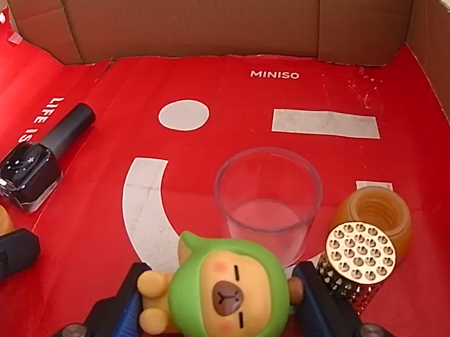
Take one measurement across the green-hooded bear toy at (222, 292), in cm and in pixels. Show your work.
Real size: about 3.8 cm
Edge pixels: (182, 334), (266, 248)
Size in the image = sqrt((266 - 182)^2 + (334 - 248)^2) = 120 px
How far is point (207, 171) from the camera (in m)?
0.17
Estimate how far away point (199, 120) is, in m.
0.20
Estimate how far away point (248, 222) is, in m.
0.15
